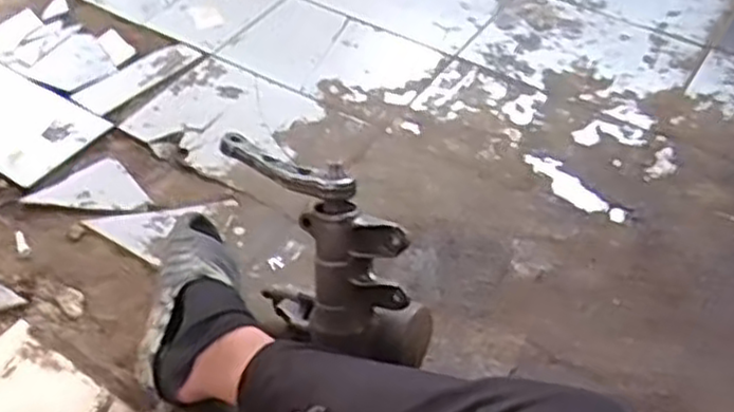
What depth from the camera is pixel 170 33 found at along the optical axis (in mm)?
1433

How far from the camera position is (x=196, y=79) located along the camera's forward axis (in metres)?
1.364

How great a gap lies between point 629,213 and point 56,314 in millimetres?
834

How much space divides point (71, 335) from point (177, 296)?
191 mm

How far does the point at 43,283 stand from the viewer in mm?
1094

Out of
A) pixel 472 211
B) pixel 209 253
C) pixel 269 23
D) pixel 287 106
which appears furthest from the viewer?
pixel 269 23

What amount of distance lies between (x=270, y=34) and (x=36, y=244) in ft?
1.878

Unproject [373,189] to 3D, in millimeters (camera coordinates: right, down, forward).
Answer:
(11, -25, 1194)

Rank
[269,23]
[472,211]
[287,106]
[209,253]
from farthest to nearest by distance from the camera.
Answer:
[269,23] > [287,106] > [472,211] > [209,253]

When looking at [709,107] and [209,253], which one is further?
[709,107]

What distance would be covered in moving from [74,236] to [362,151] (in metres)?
0.462

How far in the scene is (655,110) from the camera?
126.2 centimetres

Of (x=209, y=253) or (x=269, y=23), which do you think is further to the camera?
(x=269, y=23)

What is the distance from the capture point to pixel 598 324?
1029 mm

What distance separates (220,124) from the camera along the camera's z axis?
50.56 inches

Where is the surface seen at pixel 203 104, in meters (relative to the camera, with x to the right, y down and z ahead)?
(-0.281, -0.175, 1.324)

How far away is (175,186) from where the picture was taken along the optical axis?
119.9 cm

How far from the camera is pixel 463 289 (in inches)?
42.49

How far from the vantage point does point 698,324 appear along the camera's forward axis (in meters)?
1.002

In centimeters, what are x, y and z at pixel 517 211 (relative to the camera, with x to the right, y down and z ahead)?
(22.7, 0.9, 116.2)

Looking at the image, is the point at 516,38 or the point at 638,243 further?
the point at 516,38

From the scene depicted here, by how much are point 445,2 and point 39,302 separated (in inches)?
35.59

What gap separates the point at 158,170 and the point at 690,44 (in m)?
0.925
